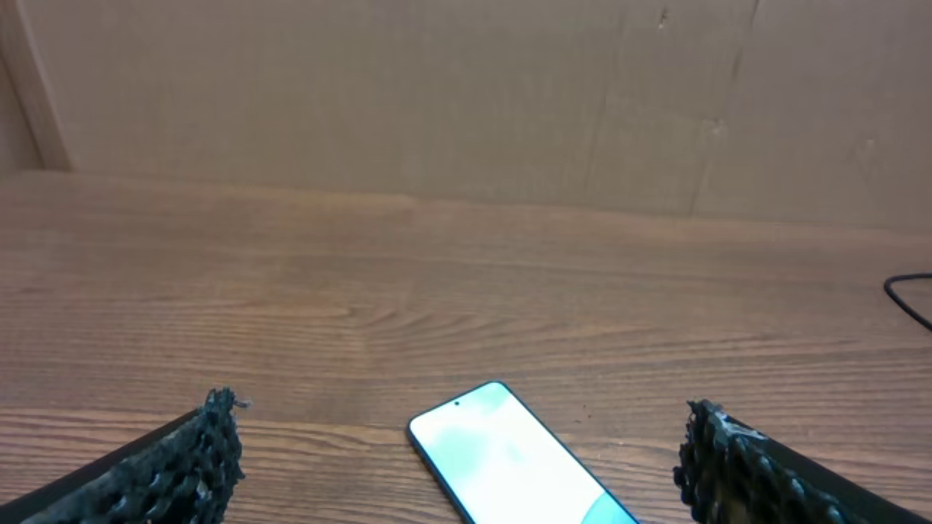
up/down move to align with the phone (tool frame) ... down by 154 mm
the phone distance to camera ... 266 mm
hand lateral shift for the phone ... right by 27 mm
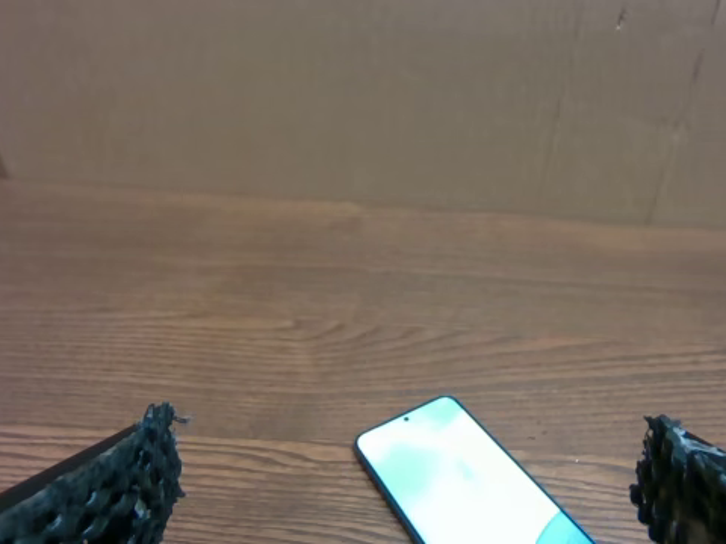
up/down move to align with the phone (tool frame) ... down by 154 mm
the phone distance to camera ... 266 mm
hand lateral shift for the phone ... right by 27 mm
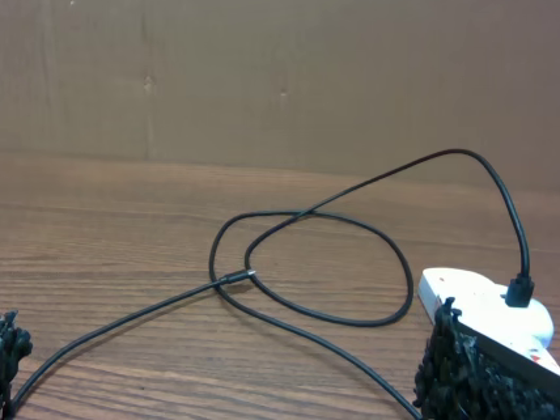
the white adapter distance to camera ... 279 mm
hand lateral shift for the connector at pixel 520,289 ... right by 199 mm
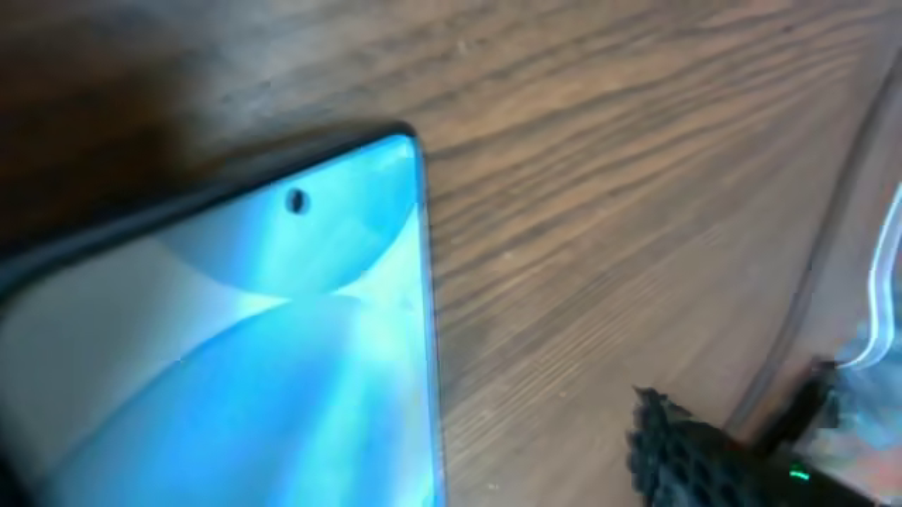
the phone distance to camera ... 80 mm
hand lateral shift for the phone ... left by 40 mm
